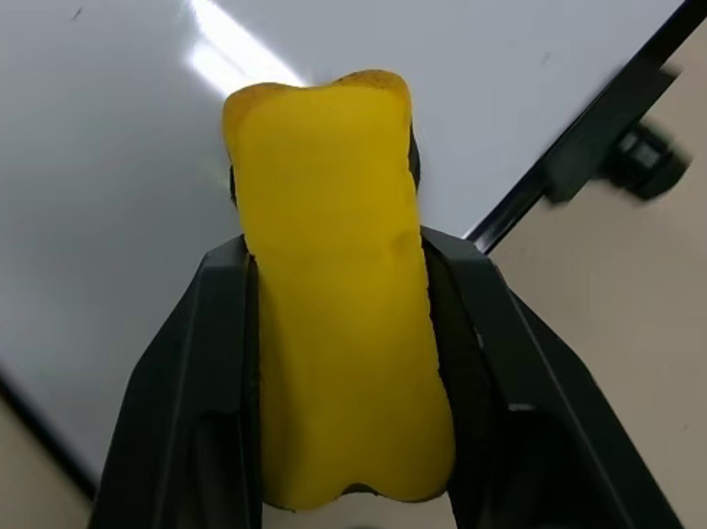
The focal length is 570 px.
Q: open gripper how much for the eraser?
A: 0.9 inches.
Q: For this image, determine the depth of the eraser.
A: 3.1 inches.
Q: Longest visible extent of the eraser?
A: 2.3 inches.
